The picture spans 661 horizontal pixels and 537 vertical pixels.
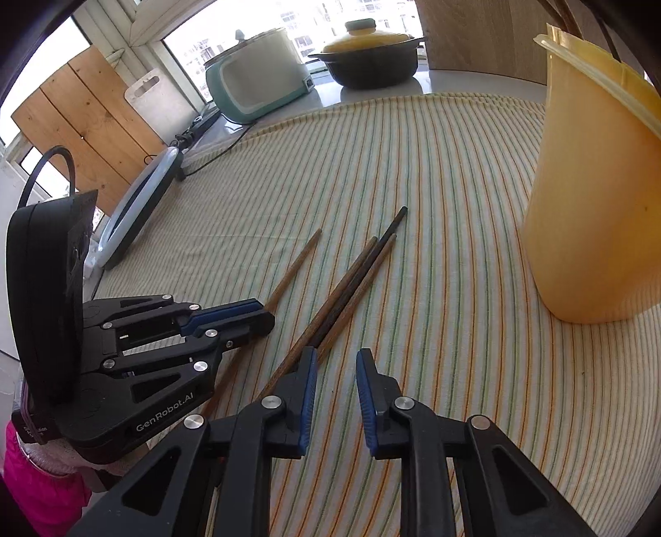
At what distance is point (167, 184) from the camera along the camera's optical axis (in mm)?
289

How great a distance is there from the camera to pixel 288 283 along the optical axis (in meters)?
0.18

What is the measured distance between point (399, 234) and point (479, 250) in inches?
2.22

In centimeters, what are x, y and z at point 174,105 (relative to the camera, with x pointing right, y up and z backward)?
(-42.0, 47.7, -44.5)

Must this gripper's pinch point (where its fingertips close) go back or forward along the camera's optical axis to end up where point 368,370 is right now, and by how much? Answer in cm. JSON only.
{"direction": "back", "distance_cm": 3.3}

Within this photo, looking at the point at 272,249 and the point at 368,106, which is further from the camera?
the point at 368,106

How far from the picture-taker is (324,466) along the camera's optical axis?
0.379 feet

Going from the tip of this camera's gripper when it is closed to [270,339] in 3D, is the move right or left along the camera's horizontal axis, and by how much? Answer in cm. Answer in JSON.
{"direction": "left", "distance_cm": 4.2}

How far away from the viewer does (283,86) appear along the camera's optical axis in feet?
1.07

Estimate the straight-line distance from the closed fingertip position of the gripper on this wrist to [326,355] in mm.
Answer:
17

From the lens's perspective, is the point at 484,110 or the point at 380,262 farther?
the point at 484,110

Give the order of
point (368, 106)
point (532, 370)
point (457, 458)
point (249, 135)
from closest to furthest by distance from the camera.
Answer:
point (457, 458)
point (532, 370)
point (368, 106)
point (249, 135)

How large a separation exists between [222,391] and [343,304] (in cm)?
10.4

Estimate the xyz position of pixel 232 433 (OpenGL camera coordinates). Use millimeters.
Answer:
(-29, -43, -60)

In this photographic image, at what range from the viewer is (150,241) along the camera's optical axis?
0.925 feet

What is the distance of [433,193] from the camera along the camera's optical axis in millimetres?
173

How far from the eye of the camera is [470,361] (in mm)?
118

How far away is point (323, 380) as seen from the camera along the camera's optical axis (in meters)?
0.14

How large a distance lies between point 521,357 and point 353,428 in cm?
10.2

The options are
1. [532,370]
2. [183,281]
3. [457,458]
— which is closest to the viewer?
[457,458]

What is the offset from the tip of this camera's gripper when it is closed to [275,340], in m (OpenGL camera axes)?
(-0.038, 0.000, -0.031)

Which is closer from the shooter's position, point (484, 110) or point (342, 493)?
point (342, 493)

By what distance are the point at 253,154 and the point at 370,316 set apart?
0.26 m

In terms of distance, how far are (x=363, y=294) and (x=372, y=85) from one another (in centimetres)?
34.8

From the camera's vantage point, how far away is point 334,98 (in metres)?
0.32

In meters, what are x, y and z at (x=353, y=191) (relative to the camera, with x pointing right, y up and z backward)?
(0.017, 0.078, -0.198)

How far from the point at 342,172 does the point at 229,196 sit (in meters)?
0.13
